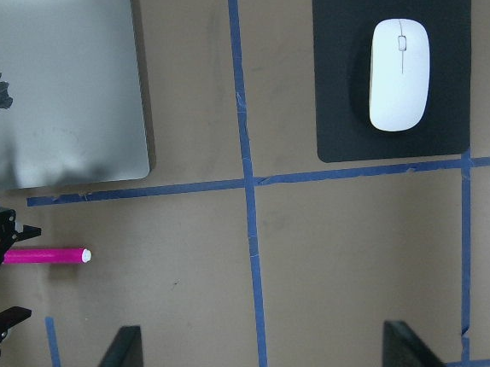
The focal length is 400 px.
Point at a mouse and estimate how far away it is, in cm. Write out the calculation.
Position in the image: (400, 46)
Opposite edges: (397, 130), (401, 18)
Span in pixels = √((401 − 397)² + (130 − 18)²) = 112 px
Real span ≈ 11.1 cm
Distance from the camera = focal length × real span ÷ span in pixels = 400 × 11.1 ÷ 112 = 39.6 cm
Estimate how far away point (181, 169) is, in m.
0.438
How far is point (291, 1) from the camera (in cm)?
41.1
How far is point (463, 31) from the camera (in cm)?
41.2
